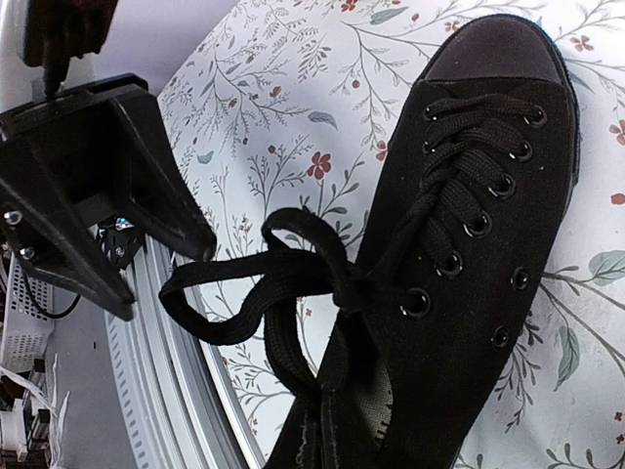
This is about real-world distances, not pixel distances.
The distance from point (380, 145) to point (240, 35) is twenty-seven centimetres.
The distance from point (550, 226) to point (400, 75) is fourteen centimetres.
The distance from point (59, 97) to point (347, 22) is twenty-two centimetres.
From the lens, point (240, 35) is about thirty-four centimetres away.
